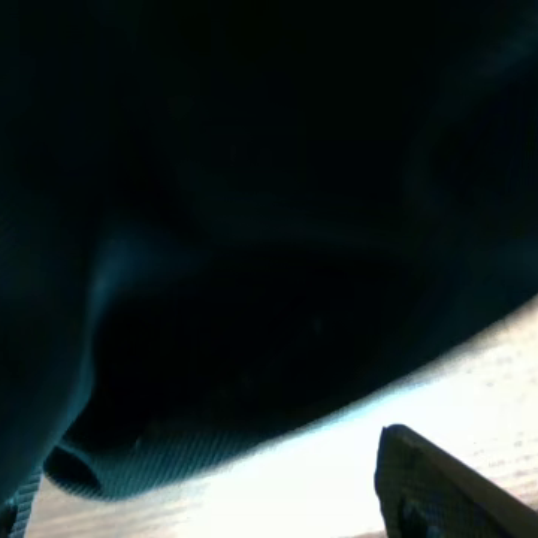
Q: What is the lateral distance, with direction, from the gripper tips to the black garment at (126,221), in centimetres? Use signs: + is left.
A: 1.3
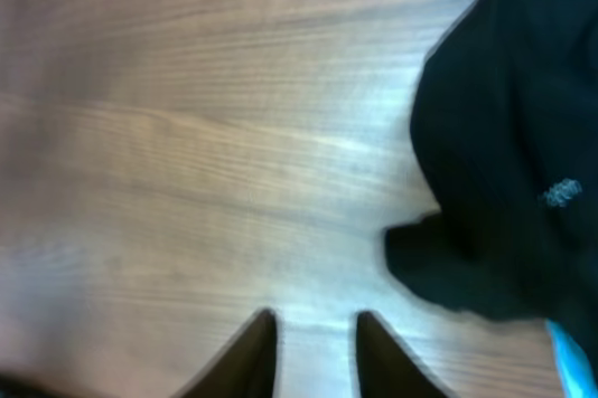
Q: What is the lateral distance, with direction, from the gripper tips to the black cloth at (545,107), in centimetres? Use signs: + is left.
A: -16.2
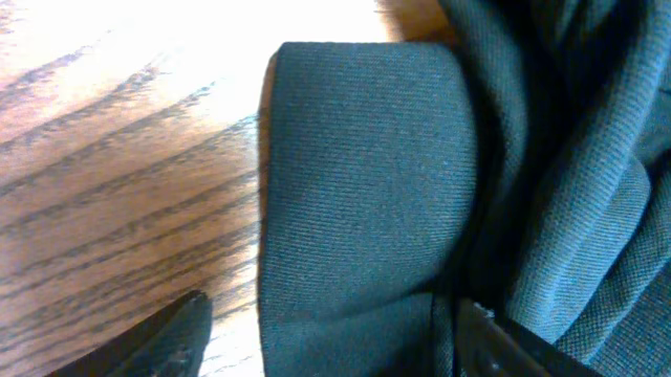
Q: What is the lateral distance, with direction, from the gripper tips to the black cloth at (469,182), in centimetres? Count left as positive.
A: -3.5
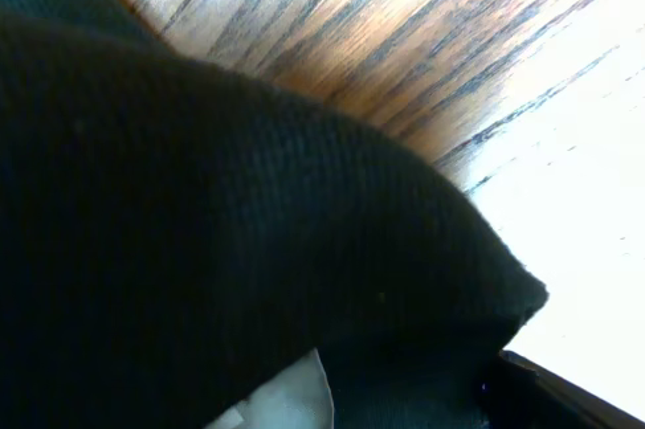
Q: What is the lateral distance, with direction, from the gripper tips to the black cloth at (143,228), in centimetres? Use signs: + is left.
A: 1.8
